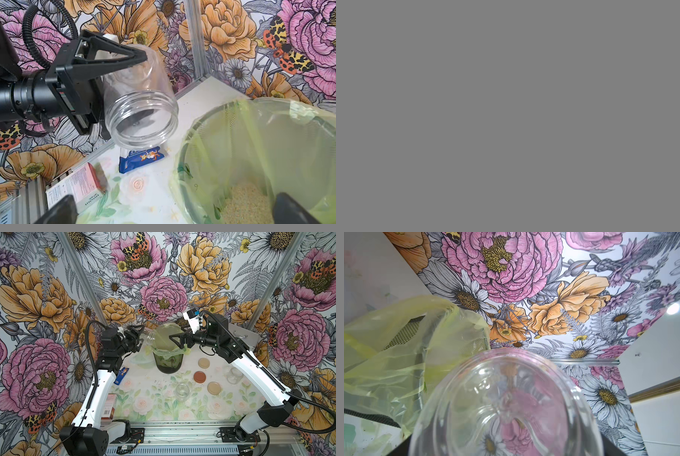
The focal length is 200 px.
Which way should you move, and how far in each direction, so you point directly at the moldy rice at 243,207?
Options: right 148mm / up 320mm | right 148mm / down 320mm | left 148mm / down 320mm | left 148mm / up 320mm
right 148mm / down 320mm

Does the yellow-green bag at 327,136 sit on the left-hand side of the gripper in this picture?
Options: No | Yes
No

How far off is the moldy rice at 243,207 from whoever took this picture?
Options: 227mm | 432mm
432mm

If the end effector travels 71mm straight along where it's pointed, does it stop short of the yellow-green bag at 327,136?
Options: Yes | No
Yes

